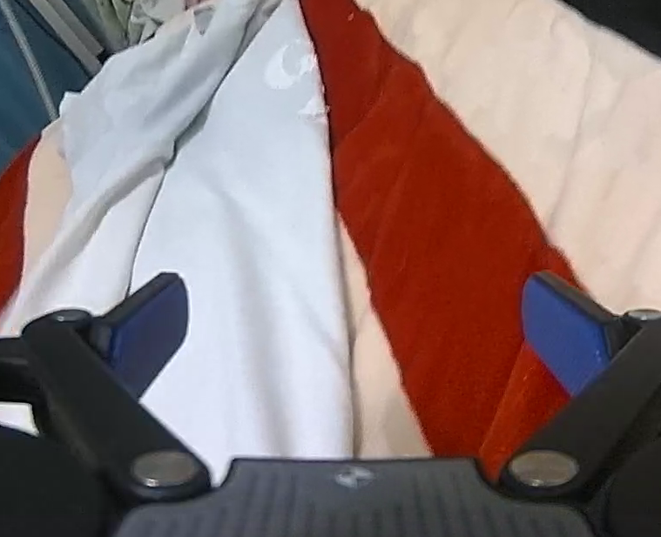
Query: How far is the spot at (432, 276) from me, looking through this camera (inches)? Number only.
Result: 11.8
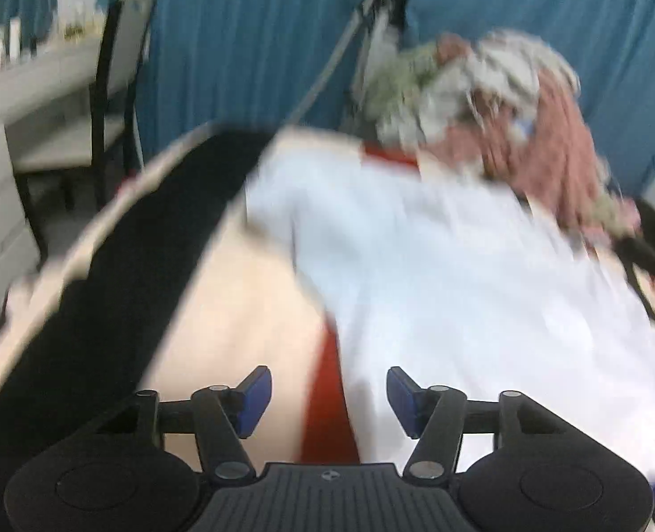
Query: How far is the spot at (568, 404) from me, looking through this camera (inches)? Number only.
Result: 9.8
